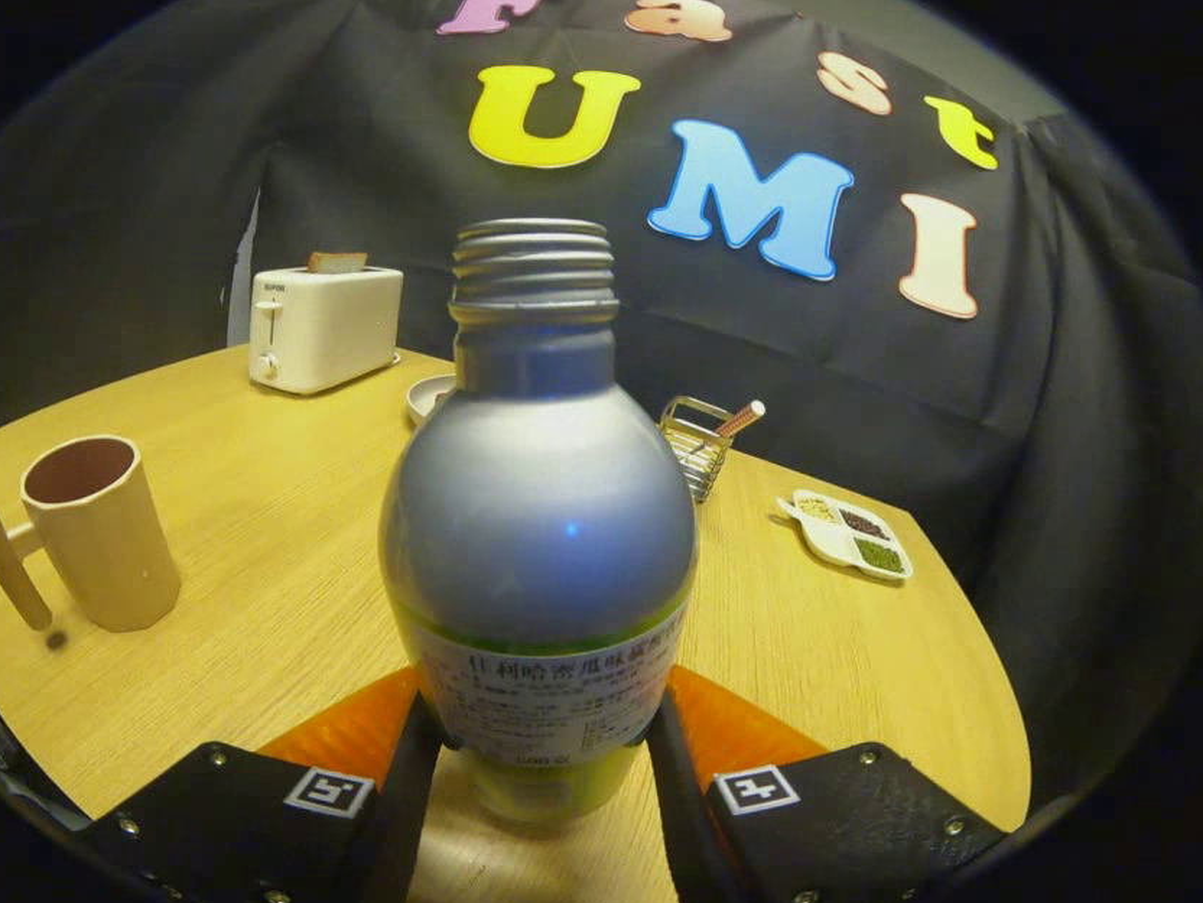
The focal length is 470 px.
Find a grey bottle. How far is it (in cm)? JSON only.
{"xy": [540, 523], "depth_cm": 7.2}
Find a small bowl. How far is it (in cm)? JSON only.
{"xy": [431, 386], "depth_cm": 58.2}
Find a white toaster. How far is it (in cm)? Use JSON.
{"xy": [322, 314], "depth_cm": 49.9}
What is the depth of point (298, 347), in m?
0.497
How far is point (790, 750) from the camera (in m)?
0.082
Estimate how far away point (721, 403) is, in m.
0.722
